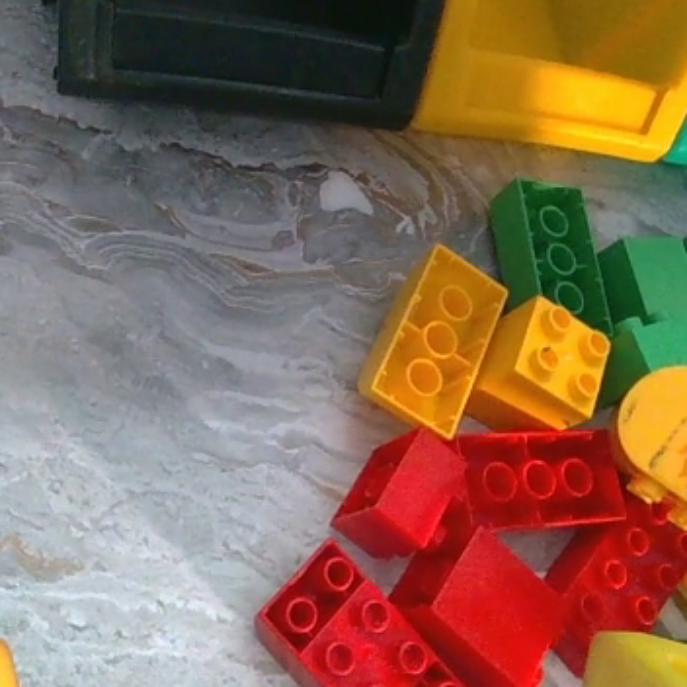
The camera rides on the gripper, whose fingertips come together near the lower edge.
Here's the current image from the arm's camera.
The forward distance from the fingertips along the gripper's pointing direction to the green brick at (648,274) is 0.210 metres.
Along the tool axis, the green lego at (543,239) sits beyond the tool tip by 0.216 metres.
Right now, the orange lego at (539,379) is 0.174 metres from the gripper tips.
